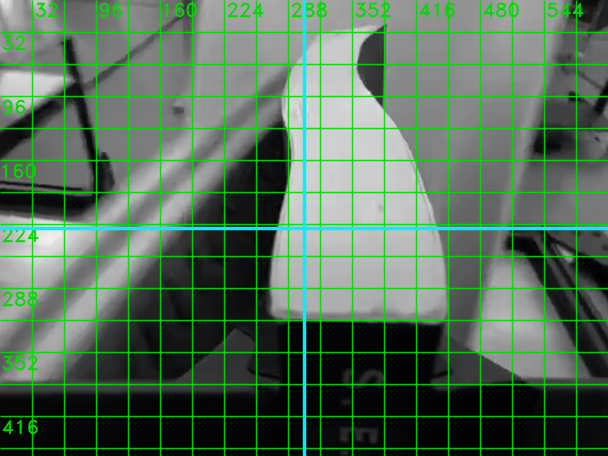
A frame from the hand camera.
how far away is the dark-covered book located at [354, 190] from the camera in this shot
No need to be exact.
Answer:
Estimated at 68 millimetres.
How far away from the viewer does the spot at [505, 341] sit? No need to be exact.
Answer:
About 335 millimetres from the camera.
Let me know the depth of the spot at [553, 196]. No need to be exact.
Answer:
I'd say 1979 millimetres.
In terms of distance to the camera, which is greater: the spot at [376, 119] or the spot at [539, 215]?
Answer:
That would be the spot at [539, 215].
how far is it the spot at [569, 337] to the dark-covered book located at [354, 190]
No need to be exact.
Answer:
Close to 359 millimetres.
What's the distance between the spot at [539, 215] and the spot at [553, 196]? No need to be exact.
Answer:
210 millimetres
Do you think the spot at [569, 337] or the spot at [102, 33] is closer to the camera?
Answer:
The spot at [569, 337], by the look of it.
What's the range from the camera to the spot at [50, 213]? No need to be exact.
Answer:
Somewhere near 422 millimetres.
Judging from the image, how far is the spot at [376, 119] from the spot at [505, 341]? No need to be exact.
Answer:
I get 317 millimetres.
